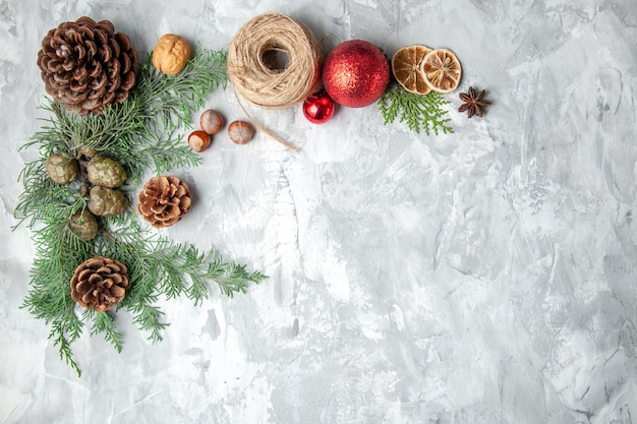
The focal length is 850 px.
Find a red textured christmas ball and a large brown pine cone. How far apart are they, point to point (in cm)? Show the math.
Red textured christmas ball: at (355, 73), depth ≈ 74.2 cm
Large brown pine cone: at (88, 65), depth ≈ 76.8 cm
Difference in the image plane ≈ 24.0 cm
Depth difference = 76.8 − 74.2 = 2.6 cm
Straight-line distance = √(difference in the image plane² + depth difference²) = √(24.0² + 2.6²) = 24.1 cm
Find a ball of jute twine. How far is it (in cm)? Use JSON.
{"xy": [266, 71], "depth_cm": 76.2}
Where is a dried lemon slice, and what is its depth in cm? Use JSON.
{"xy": [410, 68], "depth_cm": 78.1}
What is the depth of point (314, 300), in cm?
81.8
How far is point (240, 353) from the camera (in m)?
0.832
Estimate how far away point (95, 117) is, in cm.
80.8
